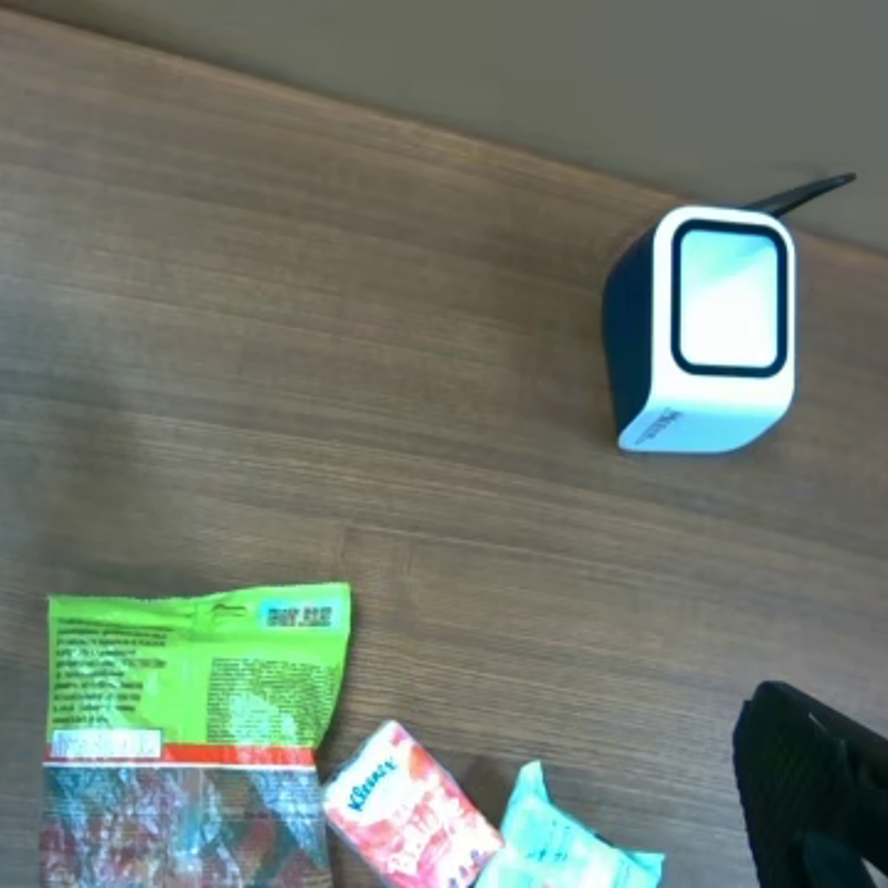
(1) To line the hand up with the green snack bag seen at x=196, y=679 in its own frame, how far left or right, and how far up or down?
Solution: 6.6 centimetres to the left, then 18.3 centimetres down
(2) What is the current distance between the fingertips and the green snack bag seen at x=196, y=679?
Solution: 28.5 centimetres
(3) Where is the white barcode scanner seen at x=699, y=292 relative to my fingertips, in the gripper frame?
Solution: 19.2 centimetres to the right, then 4.3 centimetres down, then 35.2 centimetres forward
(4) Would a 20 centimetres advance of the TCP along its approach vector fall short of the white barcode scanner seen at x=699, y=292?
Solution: yes
